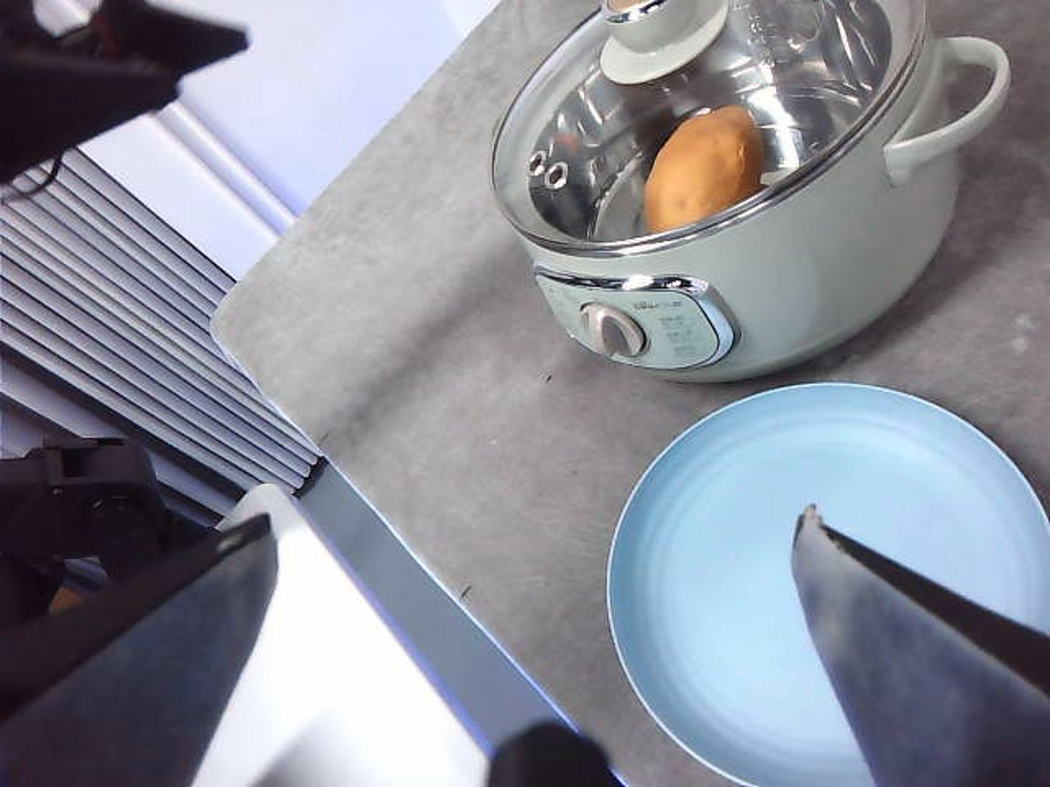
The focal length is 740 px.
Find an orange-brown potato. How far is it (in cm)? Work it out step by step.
Position in the image: (706, 164)
Opposite edges: (643, 192), (760, 139)
Size in the image = √((760 - 643)² + (192 - 139)²) = 128 px
Actual size ≈ 7.1 cm
Depth = focal length · actual size / size in the image = 740 · 7.1 / 128 = 41.0 cm
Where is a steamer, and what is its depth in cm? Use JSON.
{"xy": [821, 263], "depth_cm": 35.6}
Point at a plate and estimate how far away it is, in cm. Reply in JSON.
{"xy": [739, 566], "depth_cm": 38.0}
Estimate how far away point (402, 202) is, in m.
0.76
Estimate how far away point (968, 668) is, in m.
0.09
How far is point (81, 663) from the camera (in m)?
0.08
